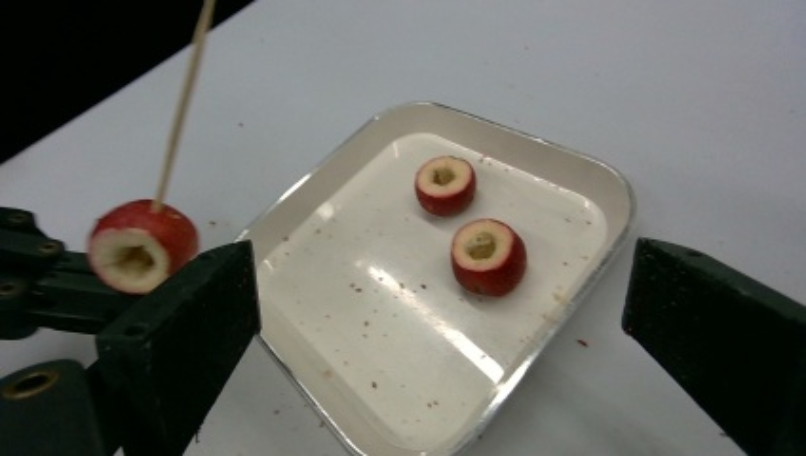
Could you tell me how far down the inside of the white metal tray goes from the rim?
15 mm
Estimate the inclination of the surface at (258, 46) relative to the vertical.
90 degrees
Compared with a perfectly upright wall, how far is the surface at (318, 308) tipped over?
89 degrees
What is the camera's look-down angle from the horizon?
49 degrees
